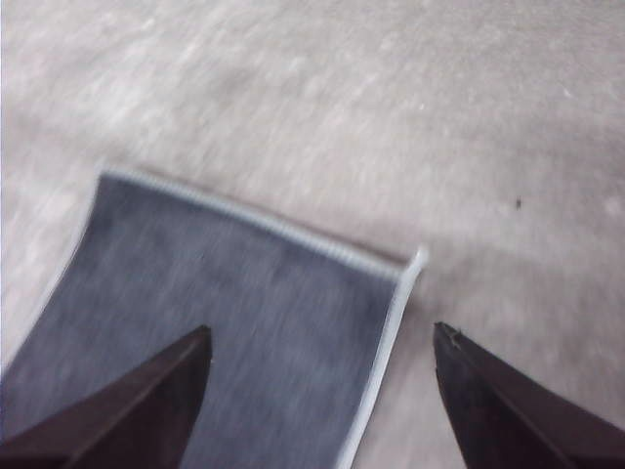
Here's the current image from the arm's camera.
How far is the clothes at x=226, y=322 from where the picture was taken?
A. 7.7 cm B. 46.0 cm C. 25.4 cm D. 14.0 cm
C. 25.4 cm
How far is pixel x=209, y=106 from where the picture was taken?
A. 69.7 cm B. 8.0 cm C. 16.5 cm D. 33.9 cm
D. 33.9 cm
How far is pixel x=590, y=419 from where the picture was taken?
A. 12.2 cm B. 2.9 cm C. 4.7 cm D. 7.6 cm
D. 7.6 cm
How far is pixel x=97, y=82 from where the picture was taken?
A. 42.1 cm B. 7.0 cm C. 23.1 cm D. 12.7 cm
A. 42.1 cm
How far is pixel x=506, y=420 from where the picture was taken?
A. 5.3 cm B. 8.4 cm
B. 8.4 cm
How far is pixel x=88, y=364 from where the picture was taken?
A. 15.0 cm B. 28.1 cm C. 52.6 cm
B. 28.1 cm
